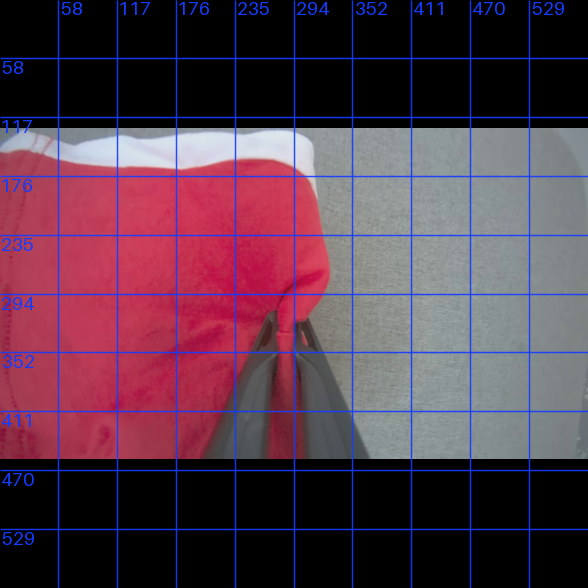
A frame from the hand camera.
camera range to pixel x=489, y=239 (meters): 0.174
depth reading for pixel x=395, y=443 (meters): 0.155
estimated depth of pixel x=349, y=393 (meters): 0.148
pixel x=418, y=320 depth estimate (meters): 0.157
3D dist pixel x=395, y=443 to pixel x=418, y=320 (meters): 0.088
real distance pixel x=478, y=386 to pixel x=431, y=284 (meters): 0.088
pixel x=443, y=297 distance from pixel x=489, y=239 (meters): 0.068
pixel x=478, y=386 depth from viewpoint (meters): 0.168
